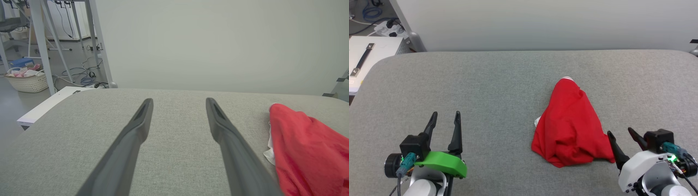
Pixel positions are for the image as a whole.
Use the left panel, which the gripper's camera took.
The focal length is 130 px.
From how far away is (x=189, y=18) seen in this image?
1.775 ft

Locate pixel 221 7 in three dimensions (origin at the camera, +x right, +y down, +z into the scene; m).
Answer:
(0.182, -0.335, 0.508)

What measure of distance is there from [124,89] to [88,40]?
2807mm

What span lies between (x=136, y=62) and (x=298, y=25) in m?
0.72

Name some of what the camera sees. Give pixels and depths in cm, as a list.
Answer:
- wicker basket (27, 80): 98.0 cm

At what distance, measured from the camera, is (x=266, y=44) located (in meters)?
0.56

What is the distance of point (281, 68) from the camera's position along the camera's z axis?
2.021ft

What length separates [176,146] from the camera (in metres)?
0.27

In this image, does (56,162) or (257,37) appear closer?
(56,162)

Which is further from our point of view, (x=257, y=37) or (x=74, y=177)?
(x=257, y=37)

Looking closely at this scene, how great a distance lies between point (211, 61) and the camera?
630mm

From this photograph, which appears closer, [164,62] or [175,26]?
[175,26]

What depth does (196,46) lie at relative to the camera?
0.60 m

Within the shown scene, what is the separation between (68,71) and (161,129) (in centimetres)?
131.7

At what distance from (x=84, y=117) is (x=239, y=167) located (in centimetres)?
37.7

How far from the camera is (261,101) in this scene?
1.419 feet

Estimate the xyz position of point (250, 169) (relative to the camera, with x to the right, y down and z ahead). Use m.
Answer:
(0.031, 0.032, 0.054)

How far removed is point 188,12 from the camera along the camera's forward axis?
529mm
